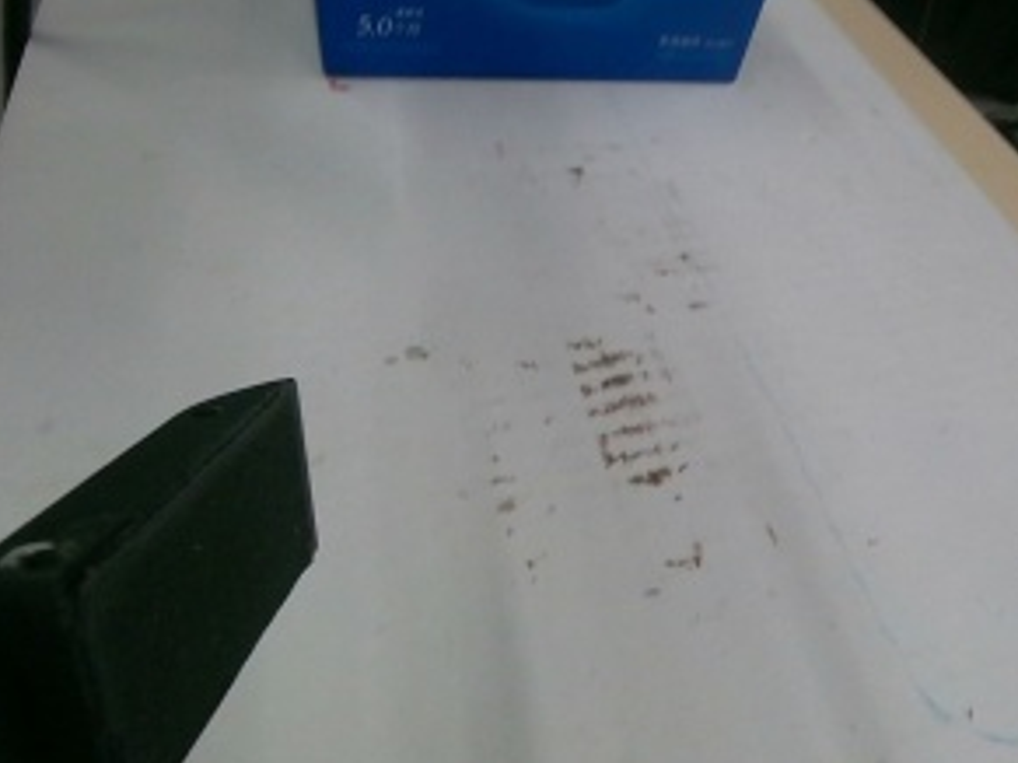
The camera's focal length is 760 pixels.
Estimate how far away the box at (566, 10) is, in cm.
41.7
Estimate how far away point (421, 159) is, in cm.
37.4
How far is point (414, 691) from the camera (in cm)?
21.9
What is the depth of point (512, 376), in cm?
29.8
